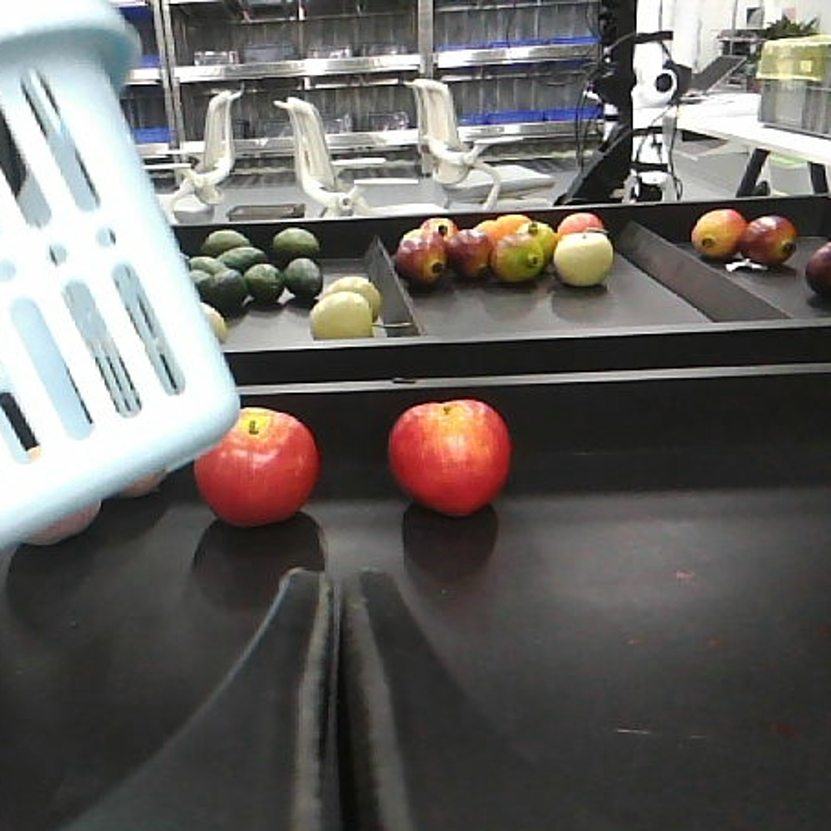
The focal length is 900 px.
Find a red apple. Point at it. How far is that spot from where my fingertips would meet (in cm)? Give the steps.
Where the fingertips would meet: at (334, 640), depth ≈ 12.0 cm
Red apple: at (769, 237), depth ≈ 132.2 cm
Forward = object depth − fingertip depth = 132.2 − 12.0 = 120.2 cm
Right of the fingertips ≈ 63.3 cm
Down from the fingertips ≈ -28.7 cm
Straight-line distance = √(forward² + right² + down²) = √(120.2² + 63.3² + (-28.7)²) = 138.8 cm
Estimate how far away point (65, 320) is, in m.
0.29
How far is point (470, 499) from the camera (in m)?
0.70
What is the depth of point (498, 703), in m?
0.52
